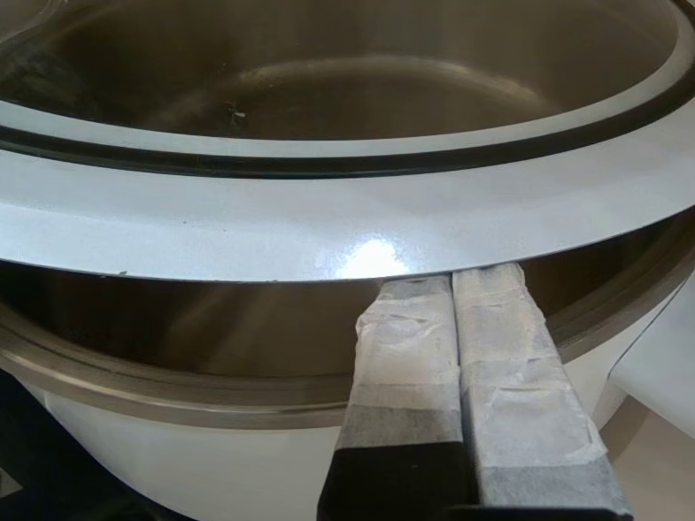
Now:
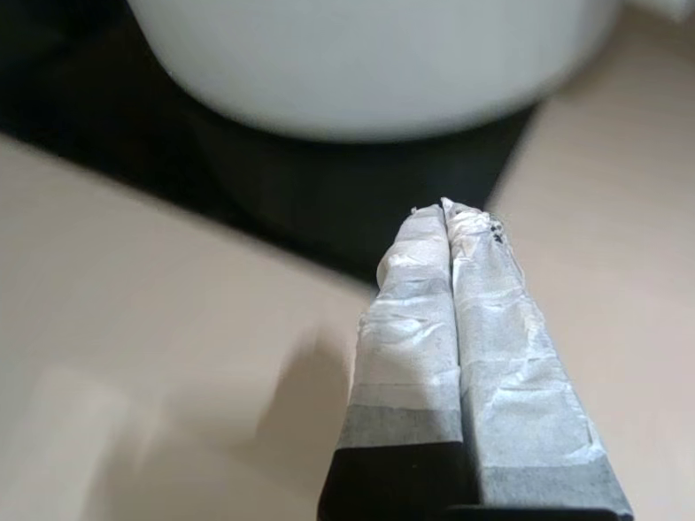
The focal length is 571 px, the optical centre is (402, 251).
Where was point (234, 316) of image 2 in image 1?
out of view
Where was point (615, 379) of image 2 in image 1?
out of view
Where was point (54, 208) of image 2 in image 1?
out of view
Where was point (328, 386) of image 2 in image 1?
out of view
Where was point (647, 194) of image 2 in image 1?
out of view
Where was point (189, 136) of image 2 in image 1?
[67, 486]
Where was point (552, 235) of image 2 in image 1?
out of view
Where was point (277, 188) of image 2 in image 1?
out of view
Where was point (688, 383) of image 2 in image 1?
out of view
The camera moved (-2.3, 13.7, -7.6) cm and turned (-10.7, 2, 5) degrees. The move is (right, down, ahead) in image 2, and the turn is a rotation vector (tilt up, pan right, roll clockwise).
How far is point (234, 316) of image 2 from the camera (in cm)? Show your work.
Same point in image 1: out of view, so can't triangulate
Depth by eye ≈ 26.2 cm
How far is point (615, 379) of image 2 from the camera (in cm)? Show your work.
Same point in image 1: out of view, so can't triangulate
Depth by eye ≈ 23.0 cm
